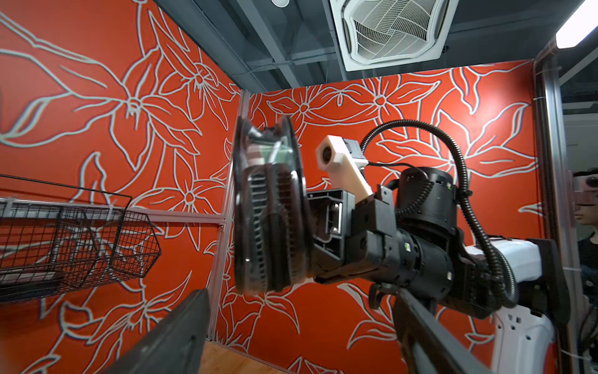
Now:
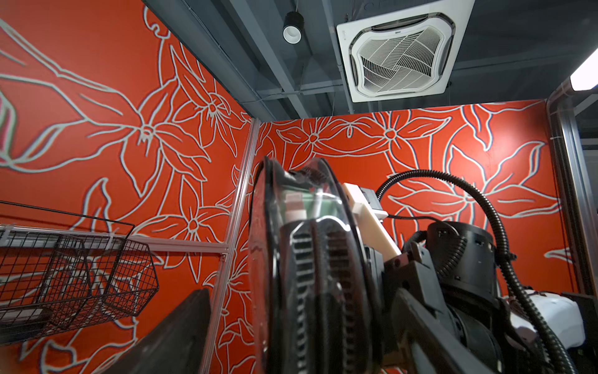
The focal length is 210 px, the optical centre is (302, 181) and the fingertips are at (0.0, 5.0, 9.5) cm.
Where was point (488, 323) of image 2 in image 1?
[445, 246]
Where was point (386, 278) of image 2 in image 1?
[354, 214]
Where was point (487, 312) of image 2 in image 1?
[444, 238]
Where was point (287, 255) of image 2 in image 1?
[246, 189]
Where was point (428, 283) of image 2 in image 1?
[384, 215]
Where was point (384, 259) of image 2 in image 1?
[356, 200]
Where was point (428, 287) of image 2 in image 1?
[383, 218]
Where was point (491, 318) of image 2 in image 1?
[448, 243]
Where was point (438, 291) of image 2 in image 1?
[392, 221]
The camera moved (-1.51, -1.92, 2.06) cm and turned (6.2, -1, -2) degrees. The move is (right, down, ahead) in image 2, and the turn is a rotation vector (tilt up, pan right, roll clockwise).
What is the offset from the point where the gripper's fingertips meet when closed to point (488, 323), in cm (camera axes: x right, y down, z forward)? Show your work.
In image 1: (445, 246)
Lens distortion: small, but non-square pixels can throw off triangulation
Depth by eye ≈ 16.8 cm
Right of the camera ≈ 14.9 cm
Down from the camera ≈ 10.7 cm
From the fingertips = (right, down, depth) − fingertips = (14.9, 10.7, 16.8) − (0.0, 5.0, 9.5) = (14.9, 5.7, 7.3) cm
Between the fingers? no
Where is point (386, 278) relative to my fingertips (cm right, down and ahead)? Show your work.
In image 1: (354, 214)
Lens distortion: small, but non-square pixels can throw off triangulation
Depth by eye ≈ 15.0 cm
Right of the camera ≈ 6.0 cm
Down from the camera ≈ 6.5 cm
From the fingertips = (right, down, depth) − fingertips = (6.0, 6.5, 15.0) − (0.0, 5.0, 9.5) = (6.0, 1.5, 5.5) cm
Between the fingers? no
